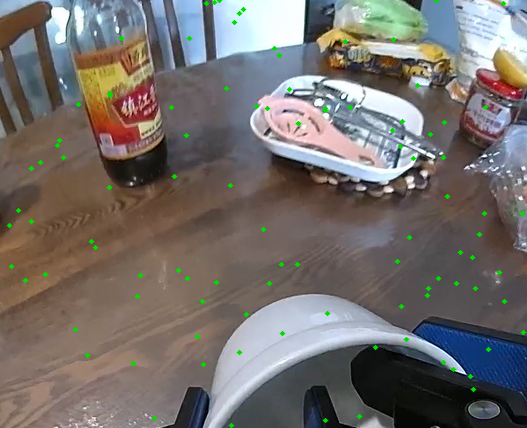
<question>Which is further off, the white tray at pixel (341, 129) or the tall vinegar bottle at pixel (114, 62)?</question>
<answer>The white tray</answer>
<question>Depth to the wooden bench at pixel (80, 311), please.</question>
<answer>~23.8cm</answer>
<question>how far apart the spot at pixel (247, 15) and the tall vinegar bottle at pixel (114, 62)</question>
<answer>~126.5cm</answer>
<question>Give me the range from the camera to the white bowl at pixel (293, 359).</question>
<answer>~7.9cm</answer>
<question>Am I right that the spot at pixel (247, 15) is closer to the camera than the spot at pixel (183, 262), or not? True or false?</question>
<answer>False</answer>
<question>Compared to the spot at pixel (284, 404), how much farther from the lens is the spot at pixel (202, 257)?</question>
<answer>~15.0cm</answer>
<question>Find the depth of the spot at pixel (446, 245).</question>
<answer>~28.8cm</answer>
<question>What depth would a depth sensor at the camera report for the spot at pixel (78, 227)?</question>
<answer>~30.0cm</answer>
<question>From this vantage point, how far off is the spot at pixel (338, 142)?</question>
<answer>~31.2cm</answer>
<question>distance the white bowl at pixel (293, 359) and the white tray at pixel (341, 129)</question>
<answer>~27.8cm</answer>
